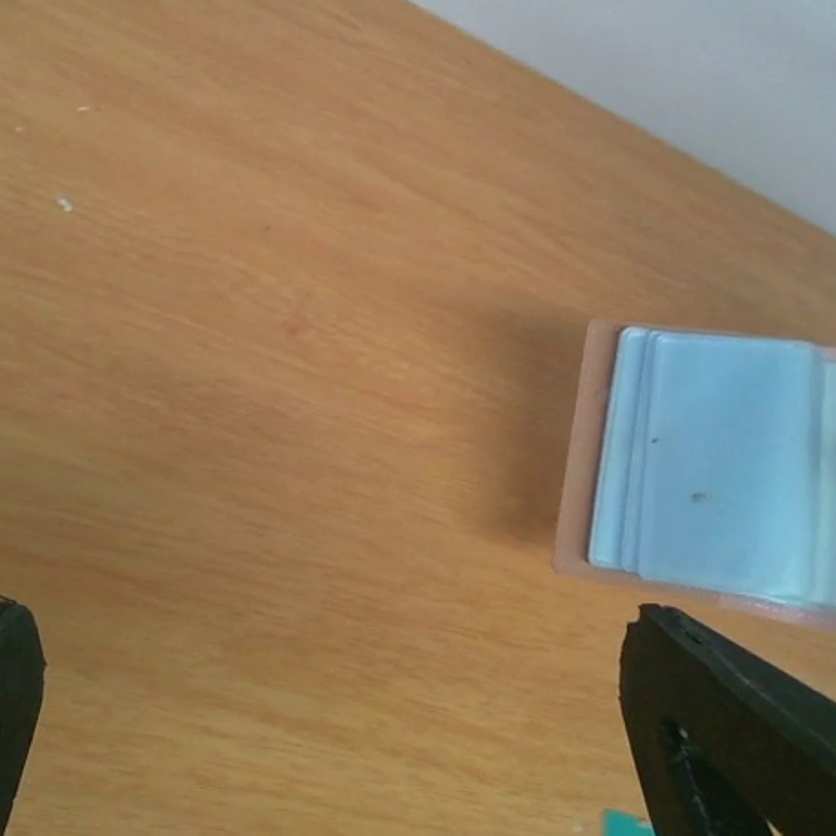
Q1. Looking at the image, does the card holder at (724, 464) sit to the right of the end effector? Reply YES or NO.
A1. YES

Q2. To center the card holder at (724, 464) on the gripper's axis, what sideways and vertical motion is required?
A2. right: 5.5 inches, then down: 2.4 inches

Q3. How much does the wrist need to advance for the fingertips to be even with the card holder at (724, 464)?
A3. 5.9 inches

